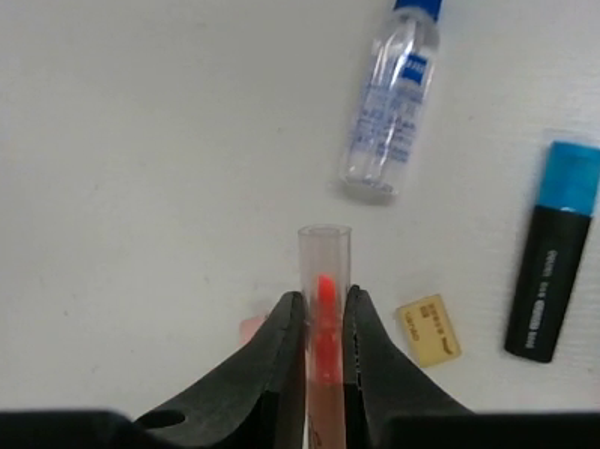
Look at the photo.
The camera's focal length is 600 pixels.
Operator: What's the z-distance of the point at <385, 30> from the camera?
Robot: Roughly 11.5 in
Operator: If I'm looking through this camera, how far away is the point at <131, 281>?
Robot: Roughly 14.1 in
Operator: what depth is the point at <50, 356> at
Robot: Roughly 14.7 in
